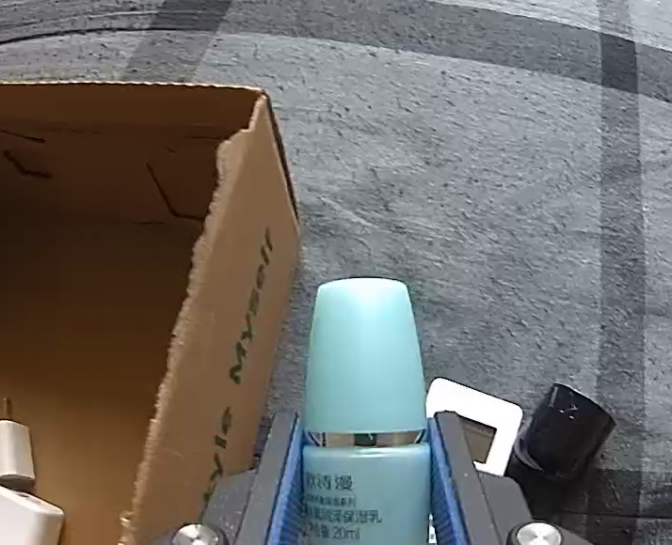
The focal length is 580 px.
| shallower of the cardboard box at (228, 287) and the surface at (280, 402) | The cardboard box at (228, 287) |
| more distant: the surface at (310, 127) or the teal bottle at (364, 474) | The surface at (310, 127) |
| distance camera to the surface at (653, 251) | 30 cm |
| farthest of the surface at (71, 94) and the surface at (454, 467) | The surface at (71, 94) |
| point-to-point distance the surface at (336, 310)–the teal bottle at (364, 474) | 3 cm |
